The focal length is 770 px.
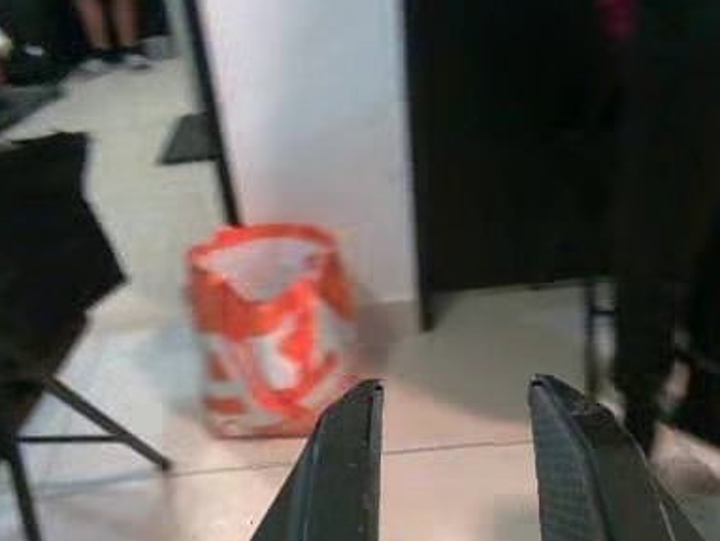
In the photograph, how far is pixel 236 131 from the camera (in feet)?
4.456

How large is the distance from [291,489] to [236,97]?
1.303 m

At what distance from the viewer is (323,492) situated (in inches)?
3.16

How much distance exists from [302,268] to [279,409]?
0.809ft

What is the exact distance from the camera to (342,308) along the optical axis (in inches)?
50.78

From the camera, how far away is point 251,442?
1348 millimetres

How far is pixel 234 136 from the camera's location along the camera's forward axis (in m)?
1.364

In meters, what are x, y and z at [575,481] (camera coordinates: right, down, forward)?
(0.024, 0.023, 0.083)

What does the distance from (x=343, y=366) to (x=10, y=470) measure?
1.824 feet

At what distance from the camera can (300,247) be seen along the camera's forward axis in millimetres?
1371

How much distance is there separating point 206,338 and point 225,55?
0.474 metres

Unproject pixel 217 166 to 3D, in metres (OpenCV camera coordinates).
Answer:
(-0.260, -0.188, 1.409)

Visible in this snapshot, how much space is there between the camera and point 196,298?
1.274m

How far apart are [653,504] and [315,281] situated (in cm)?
113.2

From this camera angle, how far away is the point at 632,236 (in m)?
1.011

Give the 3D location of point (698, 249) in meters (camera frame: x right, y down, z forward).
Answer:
(0.442, -0.027, 0.992)

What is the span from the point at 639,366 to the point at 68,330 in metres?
0.799

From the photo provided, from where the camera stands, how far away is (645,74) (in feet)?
3.060
